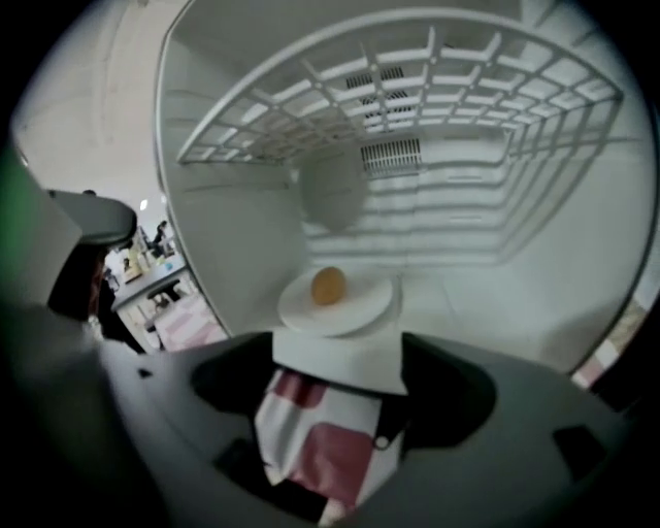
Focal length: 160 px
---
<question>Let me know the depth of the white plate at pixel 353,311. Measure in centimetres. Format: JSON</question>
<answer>{"value_cm": 17.5}</answer>
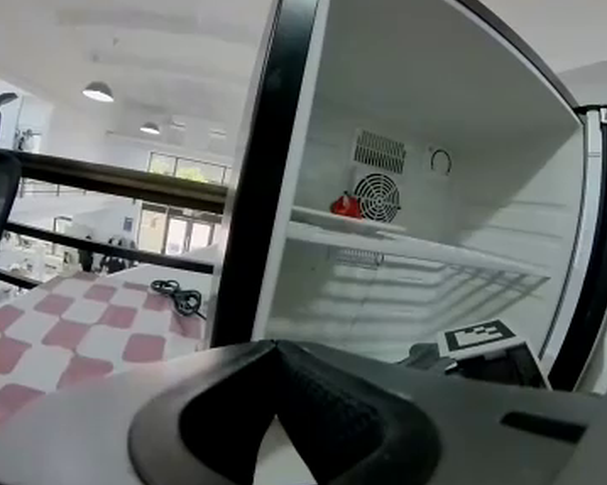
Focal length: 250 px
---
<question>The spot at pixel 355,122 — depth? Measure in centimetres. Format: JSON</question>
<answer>{"value_cm": 33.0}</answer>
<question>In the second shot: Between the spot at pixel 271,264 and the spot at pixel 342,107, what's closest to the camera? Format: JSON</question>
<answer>{"value": "spot at pixel 271,264"}</answer>
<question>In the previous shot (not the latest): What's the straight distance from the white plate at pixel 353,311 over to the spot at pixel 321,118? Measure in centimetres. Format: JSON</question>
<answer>{"value_cm": 20.3}</answer>
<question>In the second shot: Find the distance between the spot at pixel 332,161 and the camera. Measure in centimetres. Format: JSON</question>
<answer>{"value_cm": 33.0}</answer>
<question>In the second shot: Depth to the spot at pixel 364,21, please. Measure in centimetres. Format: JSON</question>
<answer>{"value_cm": 16.1}</answer>
